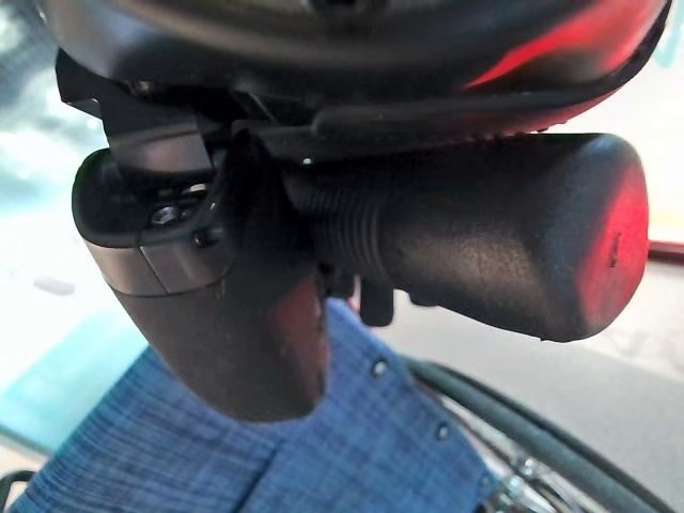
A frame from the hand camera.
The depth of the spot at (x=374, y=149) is 6.6 cm.
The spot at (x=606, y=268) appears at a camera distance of 5.3 cm.
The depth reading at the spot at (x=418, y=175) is 6.3 cm.
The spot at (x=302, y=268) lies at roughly 7.5 cm from the camera.
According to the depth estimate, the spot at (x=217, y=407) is 7.9 cm from the camera.
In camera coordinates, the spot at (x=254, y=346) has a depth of 6.8 cm.
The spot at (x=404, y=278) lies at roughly 6.7 cm from the camera.
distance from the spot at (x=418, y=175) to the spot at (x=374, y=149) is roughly 1.1 cm
